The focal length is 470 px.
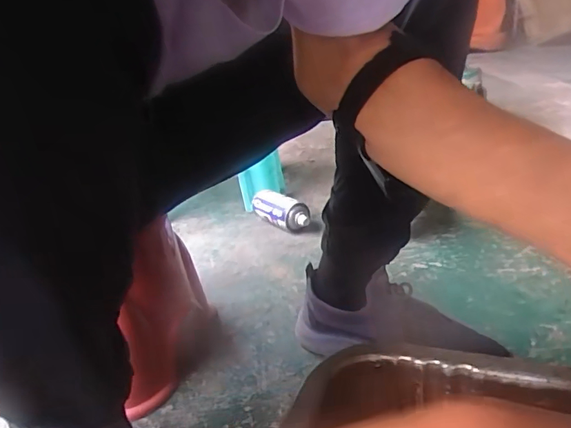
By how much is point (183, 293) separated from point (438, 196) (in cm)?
43.6

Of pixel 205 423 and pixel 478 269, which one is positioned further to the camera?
pixel 478 269

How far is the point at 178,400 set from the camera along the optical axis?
0.558m

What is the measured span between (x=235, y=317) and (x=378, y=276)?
10.37 inches

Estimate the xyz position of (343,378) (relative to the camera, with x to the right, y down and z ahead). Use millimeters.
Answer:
(50, 143, 404)

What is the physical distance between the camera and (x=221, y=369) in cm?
60.8

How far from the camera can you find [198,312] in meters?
0.694

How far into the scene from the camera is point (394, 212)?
559mm

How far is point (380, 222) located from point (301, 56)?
0.265 meters

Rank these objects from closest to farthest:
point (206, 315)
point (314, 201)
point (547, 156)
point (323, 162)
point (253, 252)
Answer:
point (547, 156) < point (206, 315) < point (253, 252) < point (314, 201) < point (323, 162)

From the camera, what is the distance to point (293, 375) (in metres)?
0.581

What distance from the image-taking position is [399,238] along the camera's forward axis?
0.556 m

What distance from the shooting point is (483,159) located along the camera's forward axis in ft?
0.849

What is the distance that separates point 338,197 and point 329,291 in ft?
0.375

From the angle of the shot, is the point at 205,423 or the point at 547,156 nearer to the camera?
the point at 547,156

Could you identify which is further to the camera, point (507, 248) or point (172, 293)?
point (507, 248)

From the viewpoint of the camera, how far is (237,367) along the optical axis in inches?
23.95

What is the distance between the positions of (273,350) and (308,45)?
16.60 inches

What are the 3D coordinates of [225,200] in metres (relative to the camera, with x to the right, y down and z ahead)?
(-0.141, -0.032, 1.142)

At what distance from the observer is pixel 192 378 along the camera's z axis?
59.4cm

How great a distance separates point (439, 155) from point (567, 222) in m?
0.080

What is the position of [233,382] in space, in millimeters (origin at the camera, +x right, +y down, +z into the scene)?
(-64, 207, 580)

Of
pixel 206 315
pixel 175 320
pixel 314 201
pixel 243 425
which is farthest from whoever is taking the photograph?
pixel 314 201
